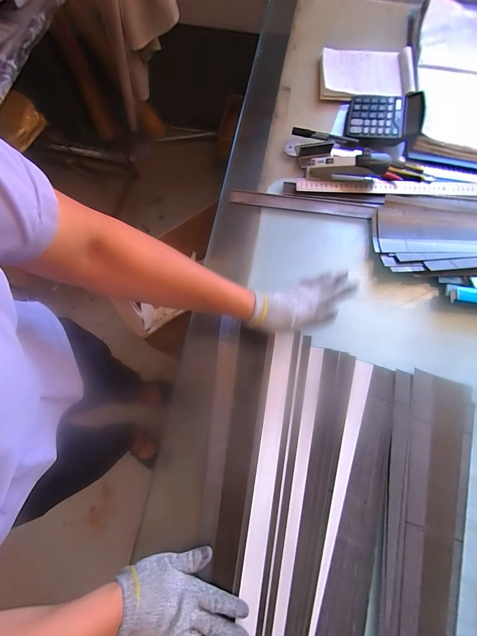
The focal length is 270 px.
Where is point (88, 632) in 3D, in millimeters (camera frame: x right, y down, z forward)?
(-159, 335, 288)

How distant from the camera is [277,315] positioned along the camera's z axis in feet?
1.244

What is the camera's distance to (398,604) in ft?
1.216

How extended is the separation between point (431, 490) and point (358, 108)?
76.9 cm

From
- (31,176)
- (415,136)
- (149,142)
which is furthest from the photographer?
(149,142)

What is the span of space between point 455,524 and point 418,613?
126 mm

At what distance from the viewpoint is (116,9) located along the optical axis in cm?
102.2

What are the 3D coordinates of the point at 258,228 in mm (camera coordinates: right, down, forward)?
(40, -177, 535)

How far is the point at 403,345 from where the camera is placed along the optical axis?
503mm

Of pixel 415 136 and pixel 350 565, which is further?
pixel 415 136

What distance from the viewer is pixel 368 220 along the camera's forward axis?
546 mm

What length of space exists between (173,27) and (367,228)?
112.8 centimetres

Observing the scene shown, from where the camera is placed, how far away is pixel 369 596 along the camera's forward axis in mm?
366

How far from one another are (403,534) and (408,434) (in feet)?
0.459

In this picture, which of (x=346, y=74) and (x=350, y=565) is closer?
(x=350, y=565)

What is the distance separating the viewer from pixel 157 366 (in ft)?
4.195

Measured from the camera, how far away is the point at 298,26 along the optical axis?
2.371ft

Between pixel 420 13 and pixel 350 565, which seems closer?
pixel 350 565

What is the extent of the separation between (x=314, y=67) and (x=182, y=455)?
1317 mm

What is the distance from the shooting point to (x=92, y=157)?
150.5 centimetres

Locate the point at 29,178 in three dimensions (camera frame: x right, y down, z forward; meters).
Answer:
(-0.169, -0.112, 0.218)

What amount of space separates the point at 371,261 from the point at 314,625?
0.565m

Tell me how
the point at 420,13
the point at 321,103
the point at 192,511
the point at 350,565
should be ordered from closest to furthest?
the point at 350,565
the point at 321,103
the point at 420,13
the point at 192,511
